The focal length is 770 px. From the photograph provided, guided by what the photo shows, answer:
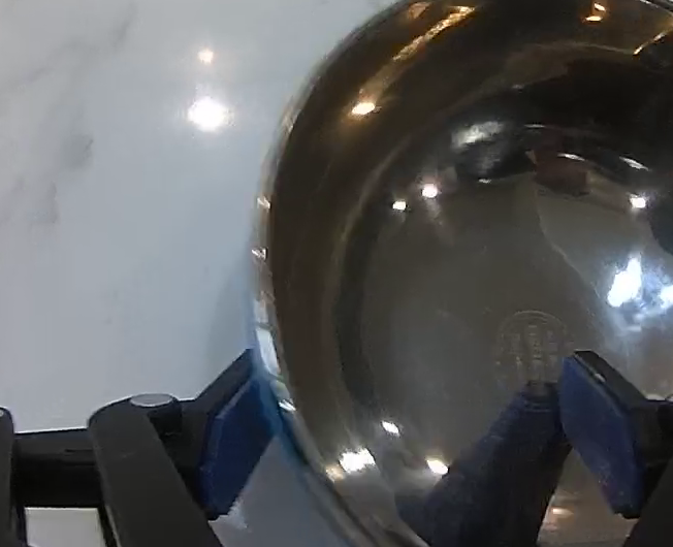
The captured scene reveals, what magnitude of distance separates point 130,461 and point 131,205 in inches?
4.14

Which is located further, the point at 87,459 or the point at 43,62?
the point at 43,62

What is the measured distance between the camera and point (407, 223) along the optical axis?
0.529 ft

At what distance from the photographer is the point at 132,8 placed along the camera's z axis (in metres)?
0.202

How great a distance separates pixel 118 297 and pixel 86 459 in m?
0.085

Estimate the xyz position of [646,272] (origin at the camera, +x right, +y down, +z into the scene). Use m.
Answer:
(0.071, 0.001, 0.168)

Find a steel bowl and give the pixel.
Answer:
(565,170)

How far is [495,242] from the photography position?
16.6 centimetres

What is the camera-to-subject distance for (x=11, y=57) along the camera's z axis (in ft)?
0.621

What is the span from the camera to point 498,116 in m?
0.163

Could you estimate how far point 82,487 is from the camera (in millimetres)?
92

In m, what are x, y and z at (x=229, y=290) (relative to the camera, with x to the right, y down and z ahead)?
(-0.025, 0.004, 0.179)

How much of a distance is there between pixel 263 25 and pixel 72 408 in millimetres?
116

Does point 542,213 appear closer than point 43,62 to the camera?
Yes

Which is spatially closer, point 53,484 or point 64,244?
point 53,484

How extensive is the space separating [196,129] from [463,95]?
71mm

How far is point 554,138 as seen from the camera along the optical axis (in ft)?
0.549

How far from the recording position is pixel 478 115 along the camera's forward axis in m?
0.162
